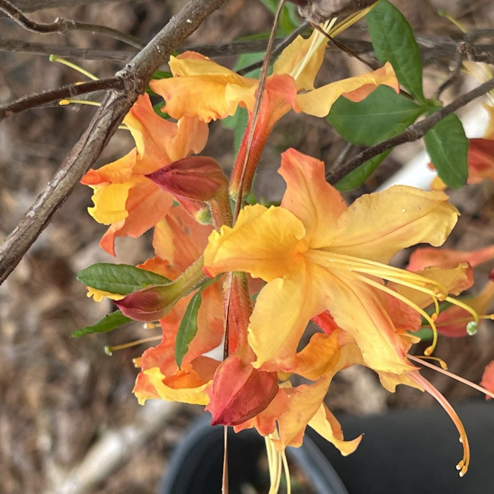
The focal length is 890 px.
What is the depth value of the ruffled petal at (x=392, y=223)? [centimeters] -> 17 cm.
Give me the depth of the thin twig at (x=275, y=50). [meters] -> 0.21 m.
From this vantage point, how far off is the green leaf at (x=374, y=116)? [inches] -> 9 in.
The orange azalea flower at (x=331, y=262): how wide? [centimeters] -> 5 cm.
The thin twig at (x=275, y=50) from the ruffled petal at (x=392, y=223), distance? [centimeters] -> 7 cm.
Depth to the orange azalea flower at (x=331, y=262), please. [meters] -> 0.17 m.
